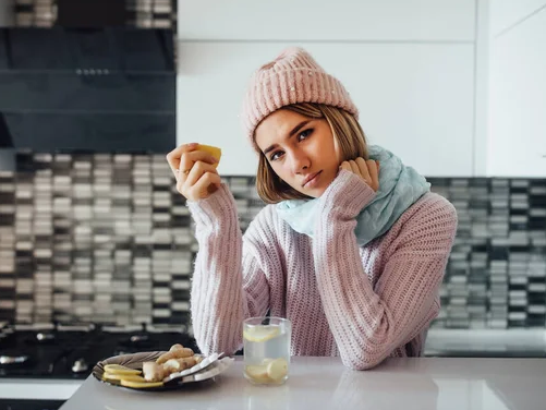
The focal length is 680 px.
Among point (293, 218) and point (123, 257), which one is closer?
point (293, 218)

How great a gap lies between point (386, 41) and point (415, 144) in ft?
1.03

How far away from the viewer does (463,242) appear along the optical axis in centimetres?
257

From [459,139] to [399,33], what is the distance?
357 millimetres

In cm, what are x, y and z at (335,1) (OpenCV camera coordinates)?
(18, -60, 200)

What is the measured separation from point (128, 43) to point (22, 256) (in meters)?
1.04

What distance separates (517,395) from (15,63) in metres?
1.70

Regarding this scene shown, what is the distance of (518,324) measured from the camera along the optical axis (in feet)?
8.44

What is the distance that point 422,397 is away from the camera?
3.50 feet

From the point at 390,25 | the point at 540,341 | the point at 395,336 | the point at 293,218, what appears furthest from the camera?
the point at 540,341

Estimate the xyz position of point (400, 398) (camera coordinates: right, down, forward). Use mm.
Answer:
(199, 301, 1060)

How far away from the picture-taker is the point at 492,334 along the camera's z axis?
2554mm

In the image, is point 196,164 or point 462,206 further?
point 462,206

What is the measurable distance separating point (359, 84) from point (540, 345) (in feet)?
3.95

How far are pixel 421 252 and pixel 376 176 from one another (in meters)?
0.19

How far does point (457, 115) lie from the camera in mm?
2004

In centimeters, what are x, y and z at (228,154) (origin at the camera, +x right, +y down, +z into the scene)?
(-13, -15, 204)

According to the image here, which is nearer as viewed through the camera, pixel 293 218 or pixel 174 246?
pixel 293 218

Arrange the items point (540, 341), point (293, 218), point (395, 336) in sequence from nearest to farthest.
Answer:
point (395, 336) → point (293, 218) → point (540, 341)

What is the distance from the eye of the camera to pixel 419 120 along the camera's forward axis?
6.61 ft

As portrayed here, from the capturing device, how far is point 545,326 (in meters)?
2.56

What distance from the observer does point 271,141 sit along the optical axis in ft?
4.39

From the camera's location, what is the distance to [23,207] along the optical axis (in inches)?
103
